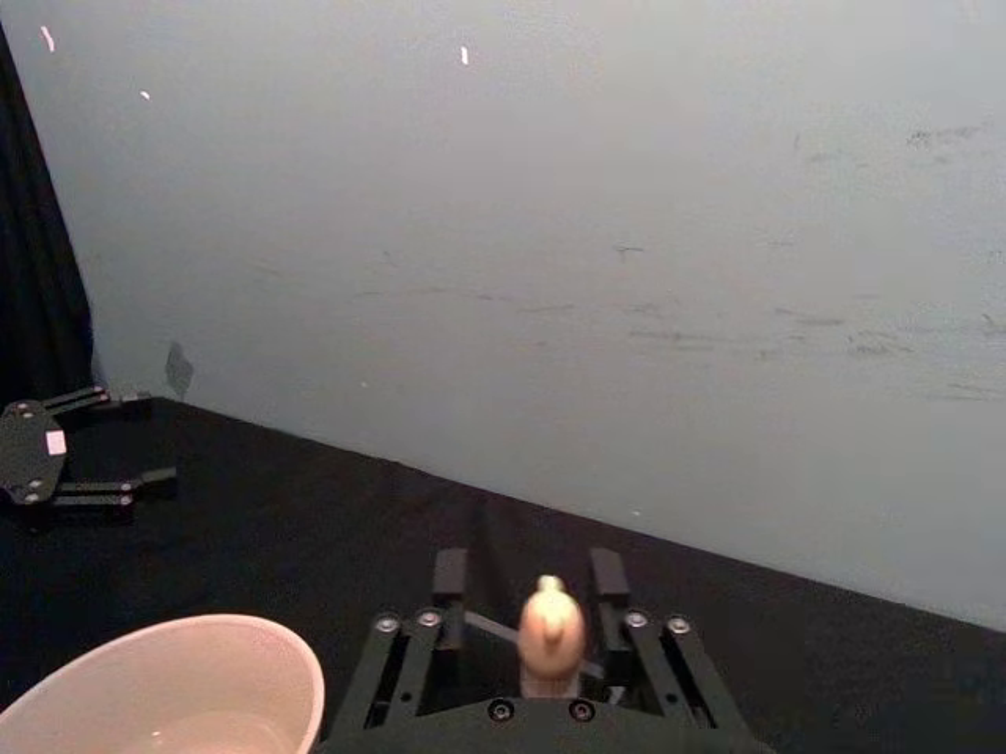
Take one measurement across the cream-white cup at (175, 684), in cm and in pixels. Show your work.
Real size ≈ 12.2 cm
Edge pixels: (38, 684), (323, 684)
Apparent size = 323 − 38 = 285 px
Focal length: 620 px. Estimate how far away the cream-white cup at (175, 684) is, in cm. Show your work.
Depth = focal length × real size / apparent size = 620 × 12.2 / 285 = 26.5 cm
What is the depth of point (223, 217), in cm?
66.0
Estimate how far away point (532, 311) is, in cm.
48.8
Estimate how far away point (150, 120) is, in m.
0.683
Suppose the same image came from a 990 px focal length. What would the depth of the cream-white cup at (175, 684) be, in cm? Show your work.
Depth = focal length × real size / apparent size = 990 × 12.2 / 285 = 42.4 cm
